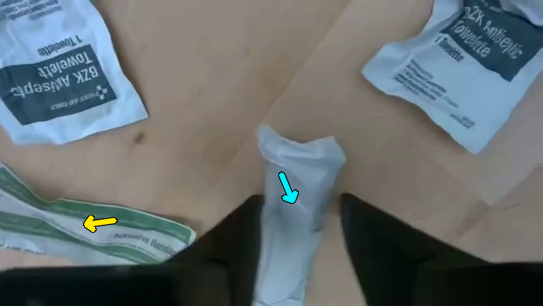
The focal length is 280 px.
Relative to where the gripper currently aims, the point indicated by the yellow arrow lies 86 mm left and 8 mm down.
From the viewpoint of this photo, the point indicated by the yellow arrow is 110 mm away.
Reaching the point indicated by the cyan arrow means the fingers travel 3 mm left, 5 mm up and 7 mm back.
